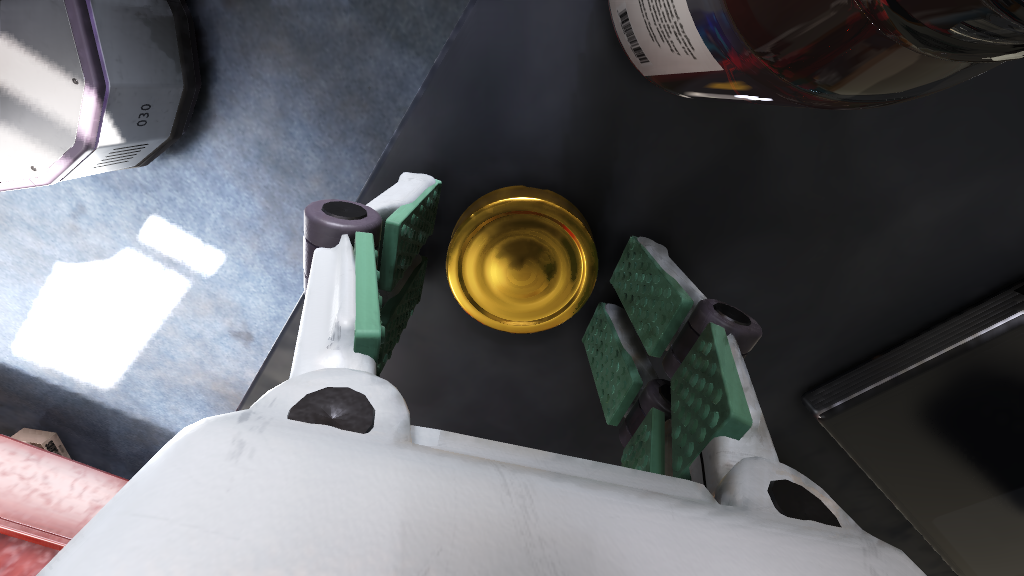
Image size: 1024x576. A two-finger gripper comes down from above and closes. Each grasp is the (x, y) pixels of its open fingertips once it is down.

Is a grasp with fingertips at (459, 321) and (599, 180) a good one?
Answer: Yes

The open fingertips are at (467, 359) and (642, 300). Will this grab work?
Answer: No

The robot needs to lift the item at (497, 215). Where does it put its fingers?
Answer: [[425, 259], [619, 257]]

